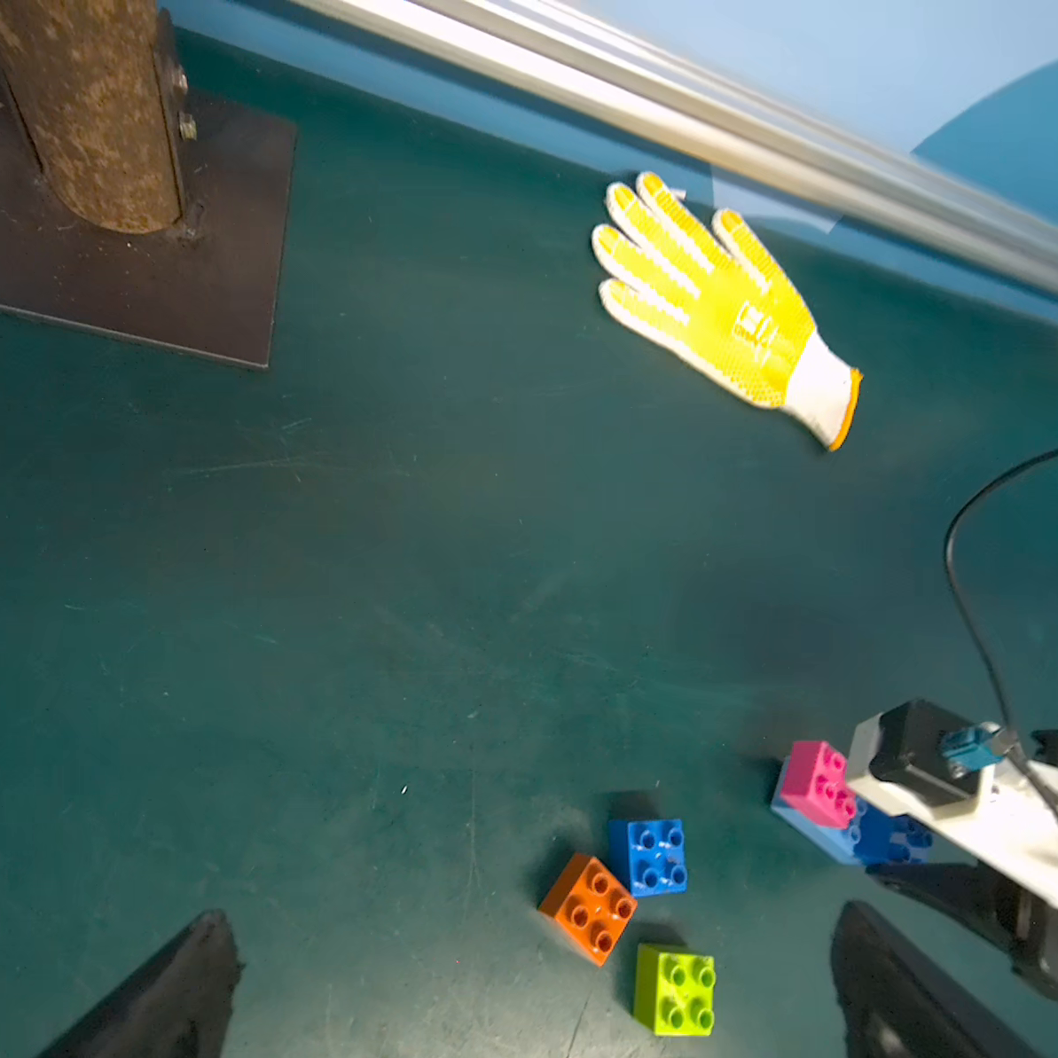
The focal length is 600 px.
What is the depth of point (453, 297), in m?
0.337
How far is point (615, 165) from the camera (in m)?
0.406
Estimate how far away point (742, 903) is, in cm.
31.7
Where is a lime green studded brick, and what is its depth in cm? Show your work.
Position in the image: (678, 977)
Endpoints: (636, 988), (712, 995)
Size in the image = √((712 − 636)² + (995 − 988)²) = 76 px
Physical size ≈ 3.6 cm
Distance = focal length × physical size ÷ size in the image = 600 × 3.6 ÷ 76 = 28.4 cm
